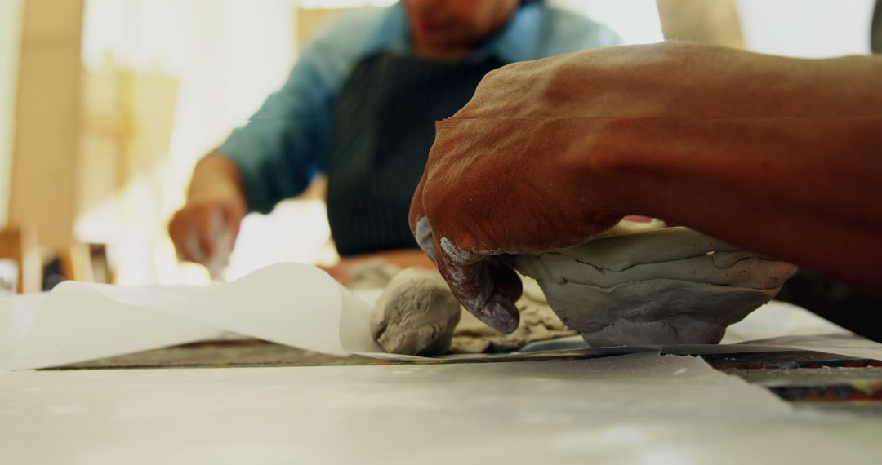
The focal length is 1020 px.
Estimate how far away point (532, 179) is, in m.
0.42
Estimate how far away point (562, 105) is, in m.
0.42
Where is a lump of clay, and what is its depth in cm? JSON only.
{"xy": [653, 287], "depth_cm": 46.7}
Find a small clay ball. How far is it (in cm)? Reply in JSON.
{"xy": [416, 314], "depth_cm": 53.4}
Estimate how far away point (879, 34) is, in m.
0.39
